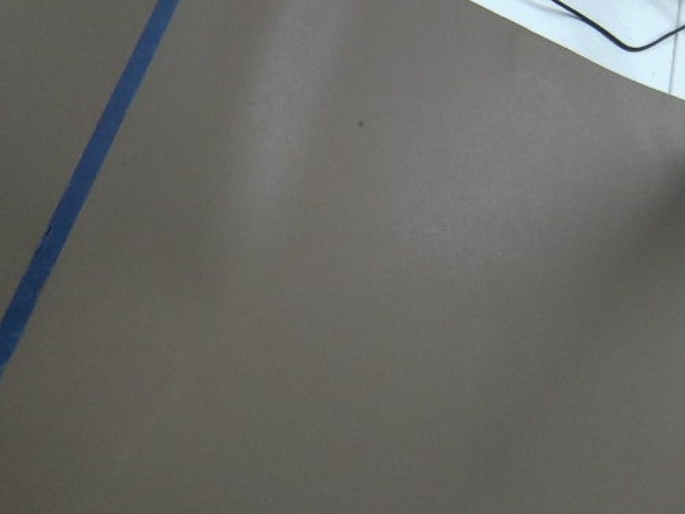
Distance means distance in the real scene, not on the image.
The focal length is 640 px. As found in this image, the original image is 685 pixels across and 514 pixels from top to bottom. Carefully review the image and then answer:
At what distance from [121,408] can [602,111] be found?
340 mm

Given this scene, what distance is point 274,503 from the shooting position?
0.28 meters

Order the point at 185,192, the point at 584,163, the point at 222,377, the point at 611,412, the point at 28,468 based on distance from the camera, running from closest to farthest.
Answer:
the point at 28,468 < the point at 222,377 < the point at 185,192 < the point at 611,412 < the point at 584,163

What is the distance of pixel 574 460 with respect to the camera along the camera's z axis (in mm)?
338

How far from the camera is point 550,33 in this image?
1.884 ft

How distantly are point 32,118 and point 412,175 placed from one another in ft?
0.64

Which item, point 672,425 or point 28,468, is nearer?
point 28,468

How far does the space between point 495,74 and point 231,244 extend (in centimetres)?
20.1

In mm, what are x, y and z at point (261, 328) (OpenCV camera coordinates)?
(-39, 35, 306)

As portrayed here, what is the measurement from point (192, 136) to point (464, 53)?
17.8 cm

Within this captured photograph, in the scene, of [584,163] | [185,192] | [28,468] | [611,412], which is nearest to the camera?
[28,468]

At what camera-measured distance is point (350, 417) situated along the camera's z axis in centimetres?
30.7

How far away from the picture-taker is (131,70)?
1.066 ft

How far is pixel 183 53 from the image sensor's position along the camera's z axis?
336 mm

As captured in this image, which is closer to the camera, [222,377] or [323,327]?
[222,377]

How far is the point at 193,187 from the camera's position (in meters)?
0.32

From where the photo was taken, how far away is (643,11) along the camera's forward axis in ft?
2.03

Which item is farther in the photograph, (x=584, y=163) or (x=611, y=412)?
(x=584, y=163)

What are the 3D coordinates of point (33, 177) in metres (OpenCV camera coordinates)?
(-0.144, -0.037, 0.294)

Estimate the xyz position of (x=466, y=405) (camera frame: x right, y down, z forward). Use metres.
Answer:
(0.064, 0.077, 0.328)

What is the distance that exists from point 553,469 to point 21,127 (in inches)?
12.42

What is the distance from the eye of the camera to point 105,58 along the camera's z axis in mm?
322

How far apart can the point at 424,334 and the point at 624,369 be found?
0.408ft
